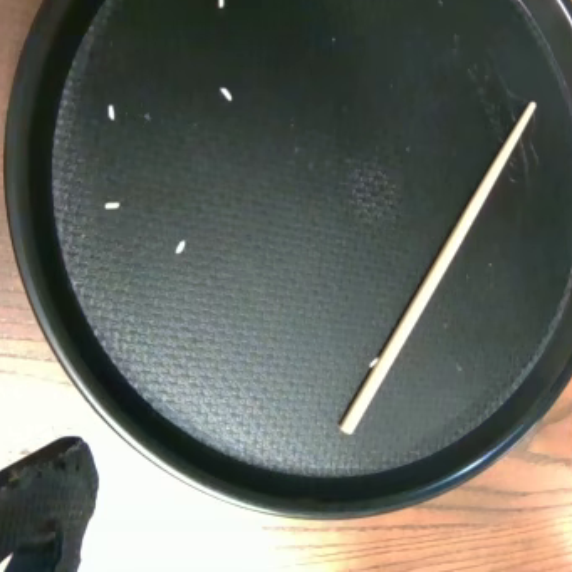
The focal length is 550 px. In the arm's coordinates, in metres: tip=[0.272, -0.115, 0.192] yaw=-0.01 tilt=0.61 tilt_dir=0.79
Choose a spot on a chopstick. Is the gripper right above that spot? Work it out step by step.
Chopstick: pixel (455, 239)
Going straight down, the gripper lands at: (179, 325)
Error right in the image ≈ 0.165 m
Error up in the image ≈ 0.047 m
Image right, in the arm's axes = (cos(yaw), sin(yaw)) = (cos(-0.01), sin(-0.01)) = (1.000, -0.010)
Image up, in the arm's axes = (-sin(yaw), cos(yaw)) = (0.010, 1.000)
Move = error right × image right + error up × image up = 0.165 × (1.000, -0.010) + 0.047 × (0.010, 1.000) = (0.165, 0.045) m
Target = tip + move = (0.272, -0.115) + (0.165, 0.045) = (0.437, -0.070) m
Distance to move = √(0.165² + 0.045²) = 0.171 m
Lined up (within 0.02 m)? 0.171 ≥ 0.02, so no
